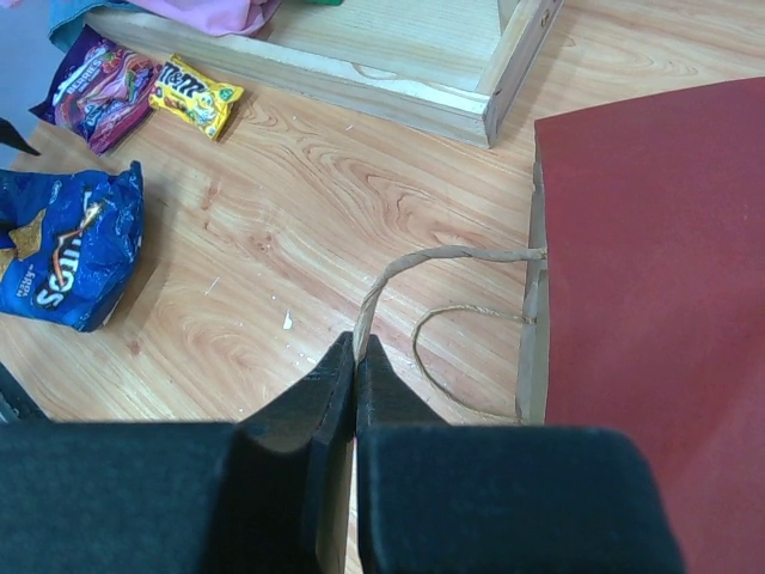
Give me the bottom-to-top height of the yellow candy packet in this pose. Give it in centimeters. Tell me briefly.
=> It stands 2.5 centimeters high.
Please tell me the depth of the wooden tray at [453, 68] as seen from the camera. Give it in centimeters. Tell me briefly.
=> Maybe 41.3 centimeters.
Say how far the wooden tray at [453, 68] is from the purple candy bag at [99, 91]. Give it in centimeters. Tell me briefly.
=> They're about 41.0 centimeters apart.
